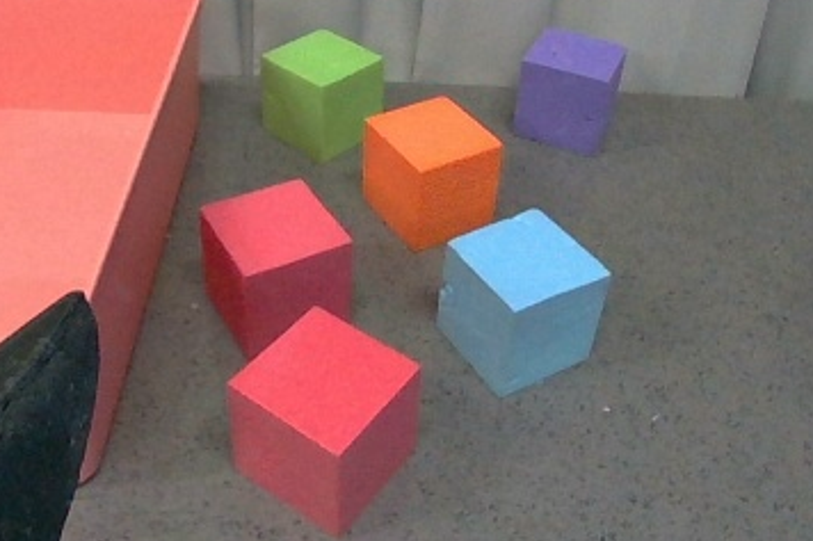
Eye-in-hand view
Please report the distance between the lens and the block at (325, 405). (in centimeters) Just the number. 37
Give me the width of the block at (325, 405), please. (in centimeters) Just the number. 8
